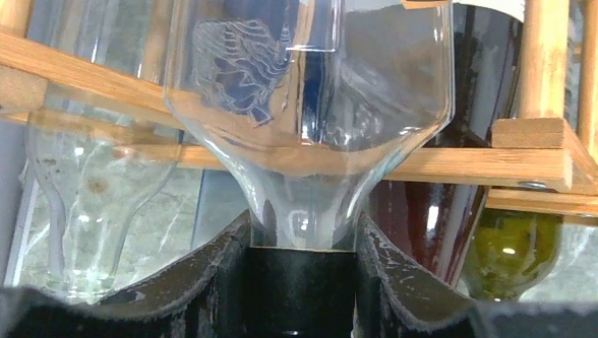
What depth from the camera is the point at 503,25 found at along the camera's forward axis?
18.3 centimetres

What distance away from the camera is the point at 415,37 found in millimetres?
119

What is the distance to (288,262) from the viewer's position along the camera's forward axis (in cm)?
11.4

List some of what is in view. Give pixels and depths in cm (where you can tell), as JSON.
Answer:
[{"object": "orange-brown wooden open-frame wine rack", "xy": [545, 31], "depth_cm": 12.6}, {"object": "clear glass wine bottle", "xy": [311, 72]}]

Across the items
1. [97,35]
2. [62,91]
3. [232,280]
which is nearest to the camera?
[232,280]

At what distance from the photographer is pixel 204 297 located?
0.267 feet

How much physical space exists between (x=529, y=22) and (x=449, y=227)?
100 millimetres

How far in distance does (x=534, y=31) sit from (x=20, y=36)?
144 millimetres

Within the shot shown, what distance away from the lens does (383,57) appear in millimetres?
115

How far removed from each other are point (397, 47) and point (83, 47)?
0.460ft

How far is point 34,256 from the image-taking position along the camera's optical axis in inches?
12.89

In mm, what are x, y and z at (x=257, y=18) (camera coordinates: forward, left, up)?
(111, 10, 38)

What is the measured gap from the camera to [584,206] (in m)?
0.195

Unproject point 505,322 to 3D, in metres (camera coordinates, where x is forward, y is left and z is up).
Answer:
(0.033, -0.016, -0.012)

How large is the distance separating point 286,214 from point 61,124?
12.1 cm

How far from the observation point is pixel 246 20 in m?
0.111

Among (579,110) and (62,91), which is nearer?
(62,91)

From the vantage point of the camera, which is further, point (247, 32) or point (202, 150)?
point (202, 150)
